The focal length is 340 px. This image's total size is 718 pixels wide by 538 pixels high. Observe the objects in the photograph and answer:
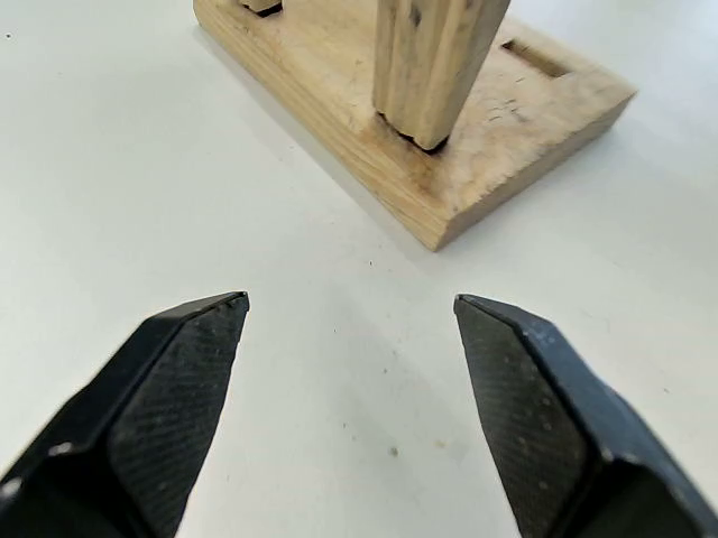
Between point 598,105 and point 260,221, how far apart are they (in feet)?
0.619

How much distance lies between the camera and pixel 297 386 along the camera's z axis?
0.446 ft

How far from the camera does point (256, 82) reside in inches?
8.74

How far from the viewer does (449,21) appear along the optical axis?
0.372ft

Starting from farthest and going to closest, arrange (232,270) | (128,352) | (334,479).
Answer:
(232,270) → (334,479) → (128,352)

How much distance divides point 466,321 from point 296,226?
0.353 ft

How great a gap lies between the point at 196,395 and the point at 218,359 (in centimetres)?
1.2

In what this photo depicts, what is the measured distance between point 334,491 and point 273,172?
157 millimetres

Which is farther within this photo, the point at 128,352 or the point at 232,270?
the point at 232,270

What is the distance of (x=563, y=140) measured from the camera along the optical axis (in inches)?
6.67

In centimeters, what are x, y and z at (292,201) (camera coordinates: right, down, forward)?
(-3.5, -4.5, 18.0)

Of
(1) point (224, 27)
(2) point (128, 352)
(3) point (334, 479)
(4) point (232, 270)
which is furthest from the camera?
(1) point (224, 27)

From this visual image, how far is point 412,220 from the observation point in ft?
0.545

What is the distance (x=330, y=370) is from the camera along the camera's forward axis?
0.139 metres

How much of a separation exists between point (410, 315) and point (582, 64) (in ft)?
0.606

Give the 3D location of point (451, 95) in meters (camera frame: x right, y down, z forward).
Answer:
(0.037, -0.076, 0.136)

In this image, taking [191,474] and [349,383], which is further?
[349,383]

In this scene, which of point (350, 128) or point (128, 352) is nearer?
point (128, 352)

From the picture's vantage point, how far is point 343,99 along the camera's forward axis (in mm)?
176

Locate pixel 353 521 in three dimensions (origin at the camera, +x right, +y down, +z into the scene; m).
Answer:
(-0.002, 0.081, 0.116)

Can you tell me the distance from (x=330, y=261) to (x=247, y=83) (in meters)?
0.145

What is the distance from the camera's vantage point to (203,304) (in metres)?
0.082

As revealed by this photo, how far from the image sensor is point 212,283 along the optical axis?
15.7cm
